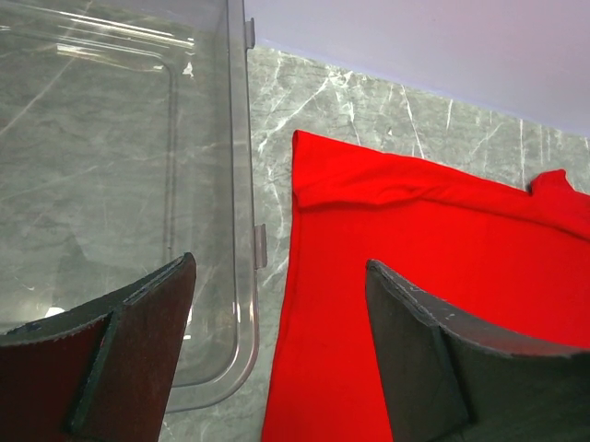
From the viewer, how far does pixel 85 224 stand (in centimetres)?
32.5

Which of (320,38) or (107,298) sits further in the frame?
(320,38)

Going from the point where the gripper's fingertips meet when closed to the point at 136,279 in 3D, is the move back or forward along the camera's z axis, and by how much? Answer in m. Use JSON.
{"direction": "forward", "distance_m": 0.175}

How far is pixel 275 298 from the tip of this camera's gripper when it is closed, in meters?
0.220

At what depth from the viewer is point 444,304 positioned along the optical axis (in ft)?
0.316

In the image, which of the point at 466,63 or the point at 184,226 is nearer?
the point at 184,226

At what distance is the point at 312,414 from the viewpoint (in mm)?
334

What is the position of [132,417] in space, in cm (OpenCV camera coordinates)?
(-4.3, 5.1, 9.4)

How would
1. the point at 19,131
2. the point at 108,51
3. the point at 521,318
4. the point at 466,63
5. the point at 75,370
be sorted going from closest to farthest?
the point at 75,370 < the point at 19,131 < the point at 108,51 < the point at 521,318 < the point at 466,63

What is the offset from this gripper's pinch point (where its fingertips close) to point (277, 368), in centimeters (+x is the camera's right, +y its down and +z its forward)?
(-1.0, 11.9, 18.9)

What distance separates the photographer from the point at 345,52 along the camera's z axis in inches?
19.41

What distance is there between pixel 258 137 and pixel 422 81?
290mm

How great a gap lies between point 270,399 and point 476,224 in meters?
0.352

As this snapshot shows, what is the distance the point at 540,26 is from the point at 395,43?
17.9cm

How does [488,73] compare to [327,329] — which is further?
[488,73]

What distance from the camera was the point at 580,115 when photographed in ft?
2.019

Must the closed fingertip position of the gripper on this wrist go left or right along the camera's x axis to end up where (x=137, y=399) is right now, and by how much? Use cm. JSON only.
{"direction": "left", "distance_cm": 3.6}

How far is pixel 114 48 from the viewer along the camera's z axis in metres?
0.396

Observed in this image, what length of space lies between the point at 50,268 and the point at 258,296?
7.23 inches

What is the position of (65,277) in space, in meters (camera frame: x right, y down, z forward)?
(-0.195, 0.047, 0.306)

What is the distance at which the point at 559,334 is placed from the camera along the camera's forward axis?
1.545 feet

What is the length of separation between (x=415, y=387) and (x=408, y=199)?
0.393 m

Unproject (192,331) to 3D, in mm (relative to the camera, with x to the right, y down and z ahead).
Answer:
(-92, 97, 325)

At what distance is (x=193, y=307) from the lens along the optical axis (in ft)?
1.091

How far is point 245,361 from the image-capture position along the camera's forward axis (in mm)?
246

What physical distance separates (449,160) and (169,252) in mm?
403

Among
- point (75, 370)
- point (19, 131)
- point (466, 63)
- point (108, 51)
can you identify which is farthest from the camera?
point (466, 63)
